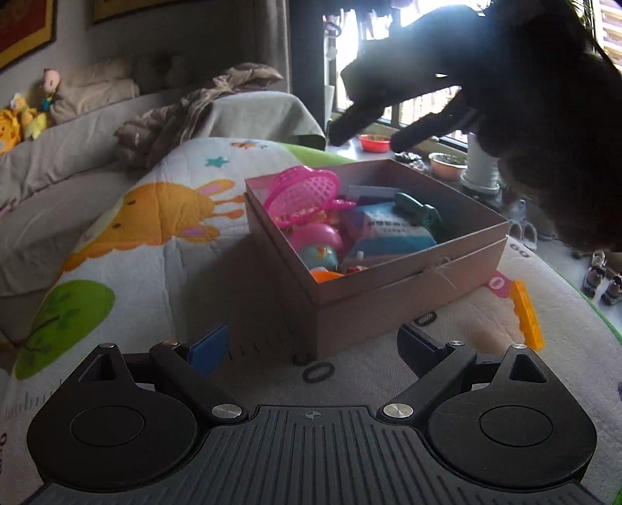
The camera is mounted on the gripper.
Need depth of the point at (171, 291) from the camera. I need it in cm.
Approximately 25.7 cm.
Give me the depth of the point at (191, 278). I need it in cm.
Approximately 27.3 cm.
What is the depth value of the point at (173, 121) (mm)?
Approximately 758 mm.
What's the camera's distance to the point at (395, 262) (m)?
Approximately 0.176 m.
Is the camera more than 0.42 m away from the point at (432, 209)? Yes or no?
No.
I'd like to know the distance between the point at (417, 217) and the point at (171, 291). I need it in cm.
Approximately 24.7 cm.
